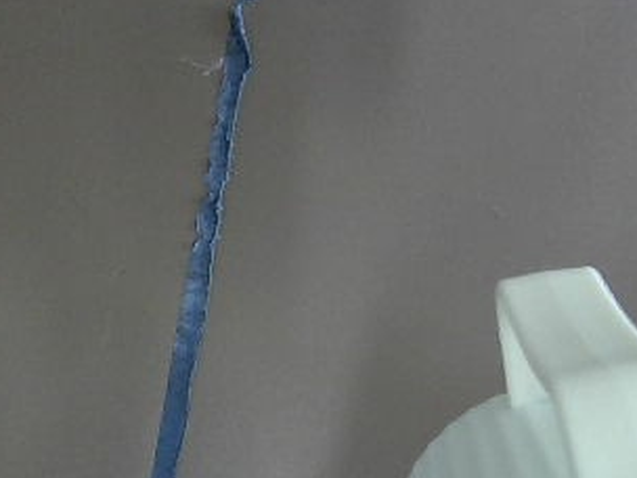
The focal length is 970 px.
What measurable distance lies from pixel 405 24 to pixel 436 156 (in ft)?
0.161

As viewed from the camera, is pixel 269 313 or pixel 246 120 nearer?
pixel 246 120

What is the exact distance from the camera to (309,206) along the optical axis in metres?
0.350

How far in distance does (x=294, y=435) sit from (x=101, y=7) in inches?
7.00

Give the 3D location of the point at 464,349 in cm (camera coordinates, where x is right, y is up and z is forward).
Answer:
(5.8, -4.4, 38.7)

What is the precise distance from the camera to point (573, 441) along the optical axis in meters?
0.141

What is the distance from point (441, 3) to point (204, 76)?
0.274ft

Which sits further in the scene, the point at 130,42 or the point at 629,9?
the point at 629,9

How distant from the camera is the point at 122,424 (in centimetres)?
36.7

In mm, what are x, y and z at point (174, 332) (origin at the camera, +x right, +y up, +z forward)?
(-53, -34, 358)

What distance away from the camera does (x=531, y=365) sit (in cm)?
15.6

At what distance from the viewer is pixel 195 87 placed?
0.326m

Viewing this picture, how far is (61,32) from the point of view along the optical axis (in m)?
0.311

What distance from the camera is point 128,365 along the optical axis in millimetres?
359

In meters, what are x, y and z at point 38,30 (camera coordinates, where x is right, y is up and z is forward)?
(-0.087, 0.065, 0.309)

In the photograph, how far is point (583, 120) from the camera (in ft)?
1.181

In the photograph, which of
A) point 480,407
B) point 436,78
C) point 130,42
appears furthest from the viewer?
point 436,78

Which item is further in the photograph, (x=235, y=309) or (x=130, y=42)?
(x=235, y=309)

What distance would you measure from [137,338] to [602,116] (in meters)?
0.190

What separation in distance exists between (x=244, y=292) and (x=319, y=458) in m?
0.082

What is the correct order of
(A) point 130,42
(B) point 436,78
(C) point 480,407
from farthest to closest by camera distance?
(B) point 436,78 → (A) point 130,42 → (C) point 480,407

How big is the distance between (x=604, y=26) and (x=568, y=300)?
208 mm

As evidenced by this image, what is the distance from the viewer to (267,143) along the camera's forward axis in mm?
338
